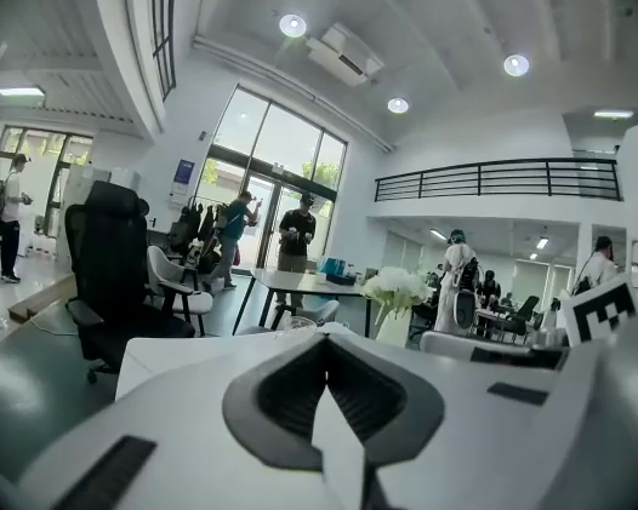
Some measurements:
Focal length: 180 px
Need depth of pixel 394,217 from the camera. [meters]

4.67 metres.

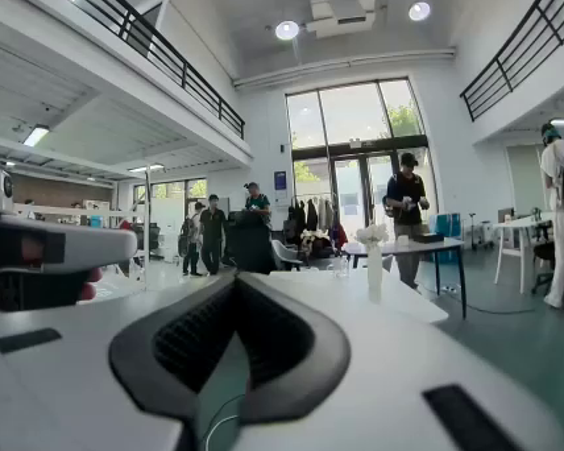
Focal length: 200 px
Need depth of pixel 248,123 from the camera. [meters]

4.66 metres.

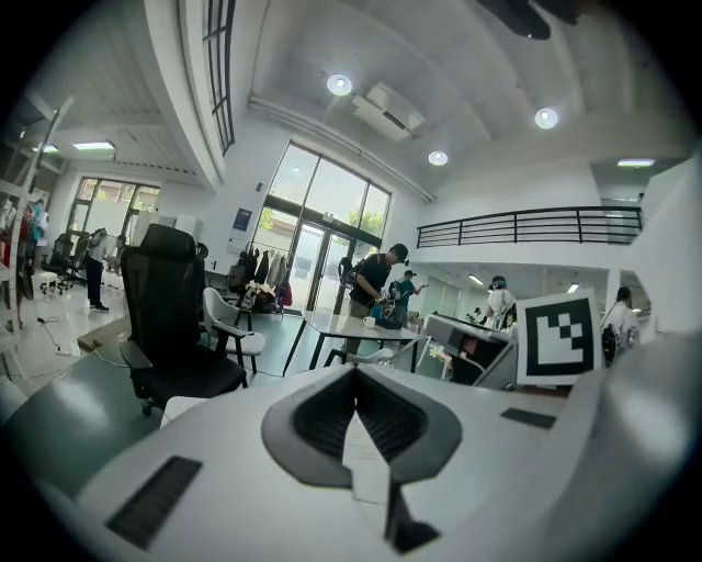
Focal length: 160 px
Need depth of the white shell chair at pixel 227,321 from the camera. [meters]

1.15 metres.

